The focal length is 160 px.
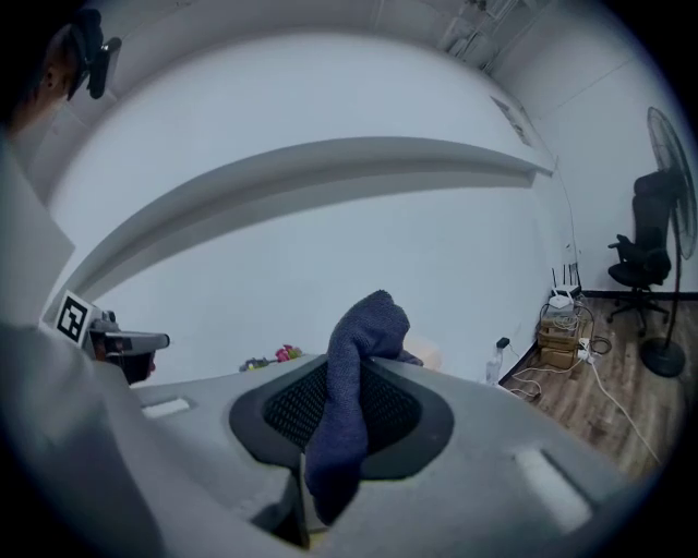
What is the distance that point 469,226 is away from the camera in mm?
697

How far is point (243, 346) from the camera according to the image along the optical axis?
0.52 m

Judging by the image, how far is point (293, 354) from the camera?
0.46 meters

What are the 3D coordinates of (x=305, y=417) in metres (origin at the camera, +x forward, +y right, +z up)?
(0.074, -0.023, -0.080)

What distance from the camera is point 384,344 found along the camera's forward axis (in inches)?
4.06

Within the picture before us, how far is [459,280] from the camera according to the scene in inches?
26.49

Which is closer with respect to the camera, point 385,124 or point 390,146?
point 385,124

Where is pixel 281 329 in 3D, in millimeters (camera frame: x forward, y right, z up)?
(542, -226, -190)

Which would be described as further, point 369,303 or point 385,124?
point 385,124

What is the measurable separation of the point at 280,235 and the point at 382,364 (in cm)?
56.1

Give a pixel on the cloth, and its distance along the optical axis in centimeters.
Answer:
(354, 360), 9.3 centimeters

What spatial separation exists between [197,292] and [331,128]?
2.445 ft

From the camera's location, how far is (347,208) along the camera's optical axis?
0.59m

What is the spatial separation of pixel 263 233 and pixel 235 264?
0.15m

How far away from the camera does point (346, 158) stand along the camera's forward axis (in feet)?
1.79

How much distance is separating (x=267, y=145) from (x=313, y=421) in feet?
2.02

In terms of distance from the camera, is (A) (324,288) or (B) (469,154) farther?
(B) (469,154)

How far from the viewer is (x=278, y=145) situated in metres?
0.40
